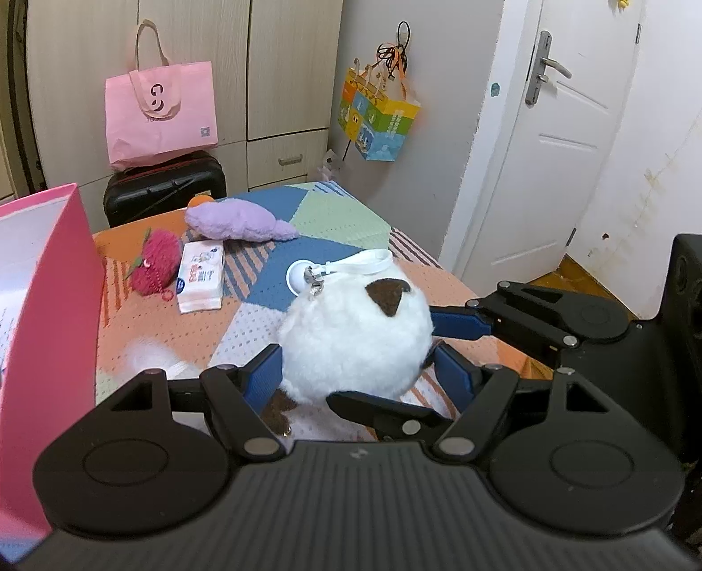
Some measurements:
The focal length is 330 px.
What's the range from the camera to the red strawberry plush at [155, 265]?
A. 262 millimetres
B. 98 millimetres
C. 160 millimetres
A
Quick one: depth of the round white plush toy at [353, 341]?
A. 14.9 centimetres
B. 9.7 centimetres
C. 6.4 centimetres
A
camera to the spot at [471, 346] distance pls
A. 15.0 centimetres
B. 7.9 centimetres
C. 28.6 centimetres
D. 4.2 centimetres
C
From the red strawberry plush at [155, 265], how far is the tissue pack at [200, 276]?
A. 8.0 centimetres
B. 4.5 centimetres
B
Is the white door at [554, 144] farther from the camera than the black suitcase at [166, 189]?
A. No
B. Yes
B
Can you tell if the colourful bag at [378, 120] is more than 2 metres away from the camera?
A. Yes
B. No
B
